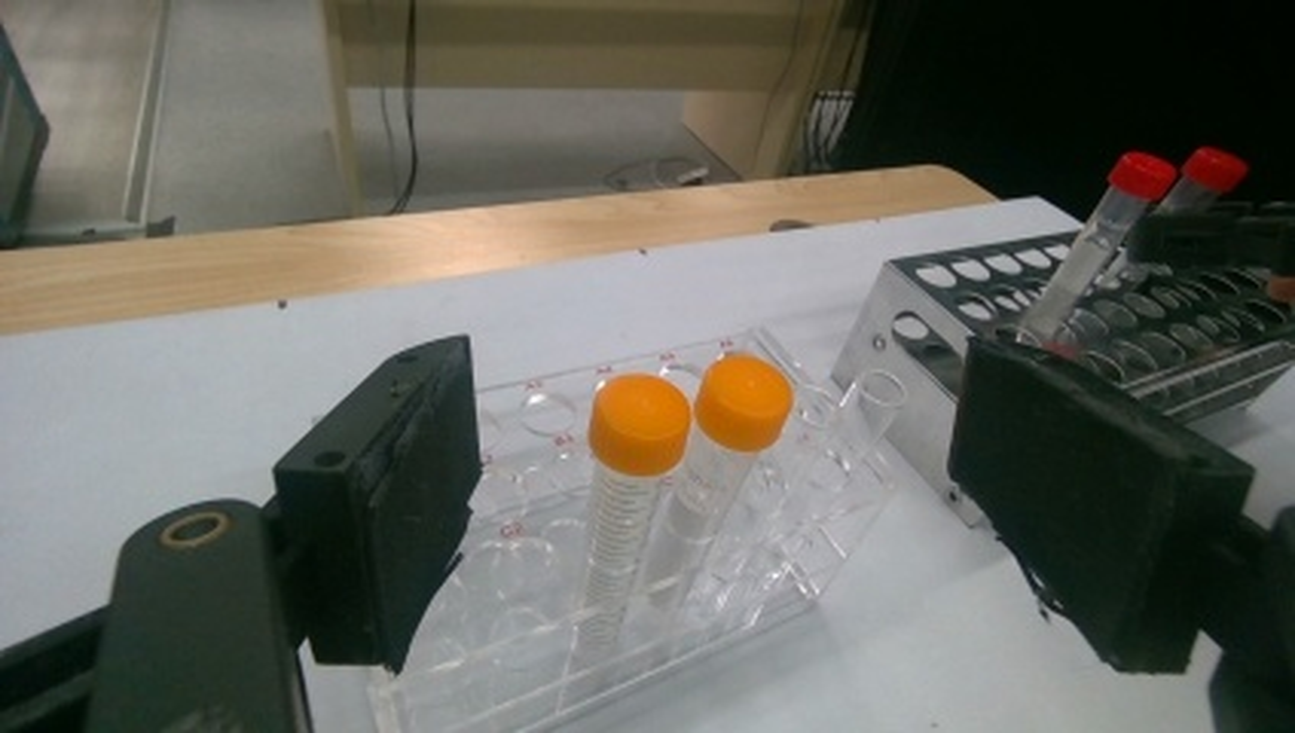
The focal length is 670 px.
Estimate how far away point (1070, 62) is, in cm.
108.4
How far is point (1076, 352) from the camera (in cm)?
27.2
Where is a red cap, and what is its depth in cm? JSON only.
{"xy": [1143, 175], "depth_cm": 26.8}
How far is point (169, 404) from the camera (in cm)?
26.5
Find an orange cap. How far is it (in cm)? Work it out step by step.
Location: (639, 419)
Endpoints: (590, 426), (688, 426)
Apparent span = 688 − 590 = 98 px
Actual span ≈ 2.0 cm
Distance from the camera = focal length × actual span ÷ apparent span = 670 × 2.0 ÷ 98 = 13.7 cm
